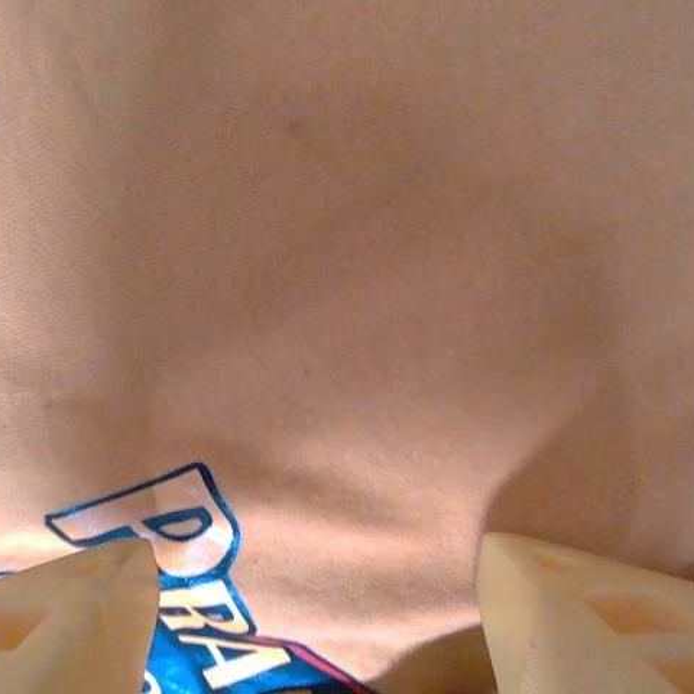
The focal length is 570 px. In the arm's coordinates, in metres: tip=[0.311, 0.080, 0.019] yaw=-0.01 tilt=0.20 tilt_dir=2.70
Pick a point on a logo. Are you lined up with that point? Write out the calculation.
Logo: at (208, 644)
Going straight down, the gripper lands at: (325, 531)
Offset right in the picture ≈ -0.025 m
Offset up in the picture ≈ -0.032 m
Picture right, in the arm's axes = (cos(yaw), sin(yaw)) = (cos(-0.01), sin(-0.01)) = (1.000, -0.010)
Picture up, in the arm's axes = (-sin(yaw), cos(yaw)) = (0.010, 1.000)
Move = offset right * picture right + offset up * picture up = -0.025 * (1.000, -0.010) + (-0.032) * (0.010, 1.000) = (-0.025, -0.032) m
Target = tip + move = (0.311, 0.080) + (-0.025, -0.032) = (0.286, 0.048) m
Distance to move = sqrt((-0.025)^2 + (-0.032)^2) = 0.041 m
Lined up (within 0.02 m)? 0.041 >= 0.02, so no
